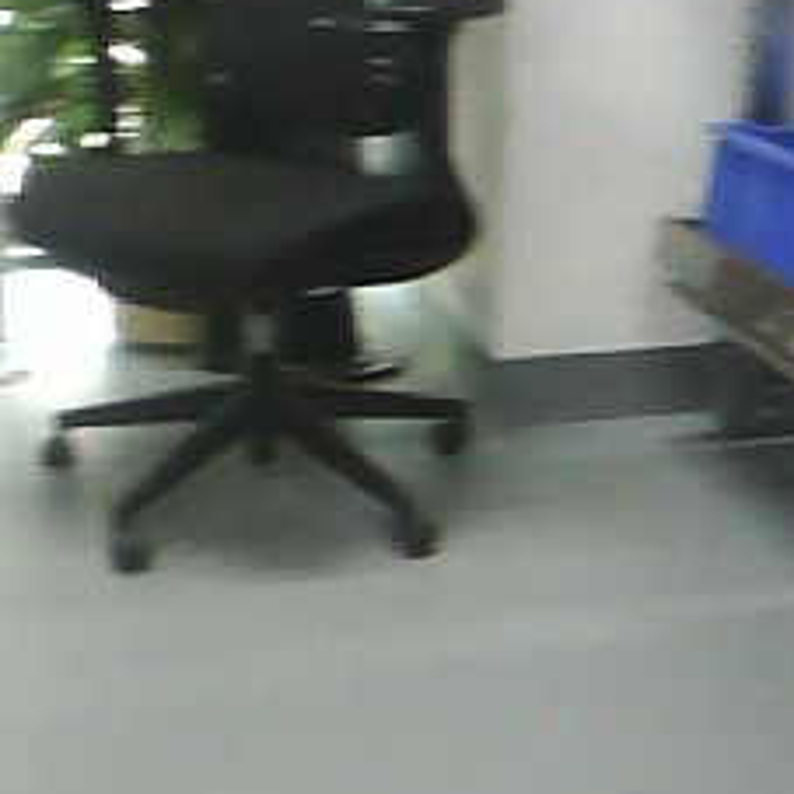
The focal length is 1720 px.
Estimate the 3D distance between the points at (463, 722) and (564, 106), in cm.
111.6
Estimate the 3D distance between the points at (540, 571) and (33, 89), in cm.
122.9
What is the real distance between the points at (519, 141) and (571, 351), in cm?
33.3
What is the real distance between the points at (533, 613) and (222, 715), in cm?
44.8
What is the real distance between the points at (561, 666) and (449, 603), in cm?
20.2
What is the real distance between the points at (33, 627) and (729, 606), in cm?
87.3
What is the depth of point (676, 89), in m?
2.57
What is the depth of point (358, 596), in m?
2.20
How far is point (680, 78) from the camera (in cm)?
256.9
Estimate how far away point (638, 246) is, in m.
2.64
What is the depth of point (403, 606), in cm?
217.7
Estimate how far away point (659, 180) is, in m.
2.60
